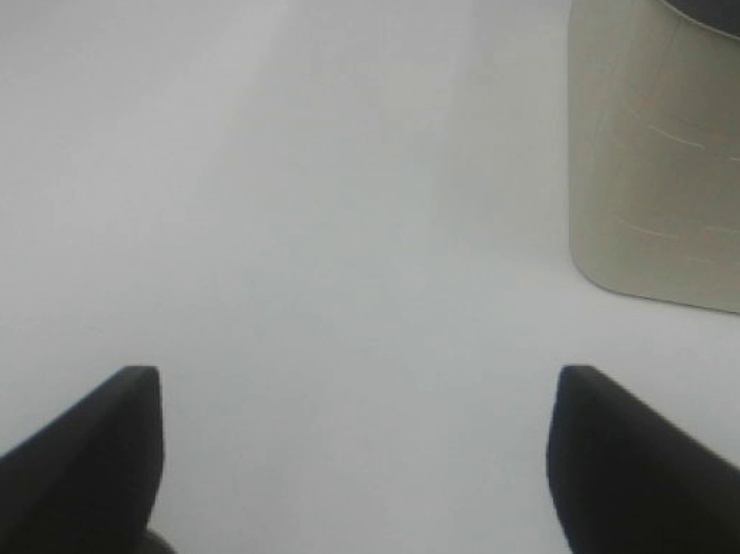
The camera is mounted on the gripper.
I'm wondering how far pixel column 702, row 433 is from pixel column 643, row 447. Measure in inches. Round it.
about 12 inches
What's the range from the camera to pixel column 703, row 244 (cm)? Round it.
about 36 centimeters
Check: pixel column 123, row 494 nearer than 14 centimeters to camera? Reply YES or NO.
YES
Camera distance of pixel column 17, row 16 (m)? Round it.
about 0.54 meters
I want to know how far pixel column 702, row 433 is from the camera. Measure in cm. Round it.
about 37 centimeters
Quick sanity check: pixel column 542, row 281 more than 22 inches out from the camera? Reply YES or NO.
NO
